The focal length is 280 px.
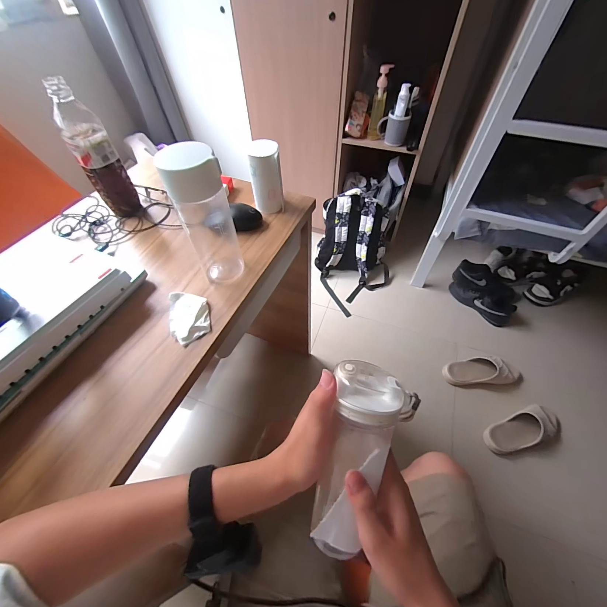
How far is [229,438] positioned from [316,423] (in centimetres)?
111.2

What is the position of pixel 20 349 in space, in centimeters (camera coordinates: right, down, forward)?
(-35.3, 5.7, 34.6)

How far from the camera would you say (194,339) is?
1.354ft

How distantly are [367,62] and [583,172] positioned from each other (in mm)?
958

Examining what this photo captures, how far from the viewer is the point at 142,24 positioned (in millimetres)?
1126

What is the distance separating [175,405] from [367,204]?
1.161 metres

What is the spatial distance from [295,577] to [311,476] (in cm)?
27.5

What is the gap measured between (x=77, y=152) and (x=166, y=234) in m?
0.188

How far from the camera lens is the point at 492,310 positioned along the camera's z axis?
1.237m

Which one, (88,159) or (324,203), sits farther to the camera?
(324,203)

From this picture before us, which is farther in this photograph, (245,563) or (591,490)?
(591,490)

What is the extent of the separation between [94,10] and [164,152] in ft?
4.448

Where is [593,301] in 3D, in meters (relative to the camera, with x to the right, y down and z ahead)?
(1.318, -0.009, 1.263)

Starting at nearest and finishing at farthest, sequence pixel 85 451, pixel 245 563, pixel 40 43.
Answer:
pixel 245 563 < pixel 85 451 < pixel 40 43

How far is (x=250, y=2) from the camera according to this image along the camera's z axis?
0.963 m

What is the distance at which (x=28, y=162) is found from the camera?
111.5 centimetres

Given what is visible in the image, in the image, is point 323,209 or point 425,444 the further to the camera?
point 323,209

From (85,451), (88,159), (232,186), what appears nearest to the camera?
(85,451)

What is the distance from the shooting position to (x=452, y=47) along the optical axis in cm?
89.0

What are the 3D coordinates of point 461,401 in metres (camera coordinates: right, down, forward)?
(0.620, 0.384, 1.089)

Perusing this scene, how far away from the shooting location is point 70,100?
0.453 meters

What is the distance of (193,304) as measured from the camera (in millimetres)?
450

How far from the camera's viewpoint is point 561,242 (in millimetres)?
942
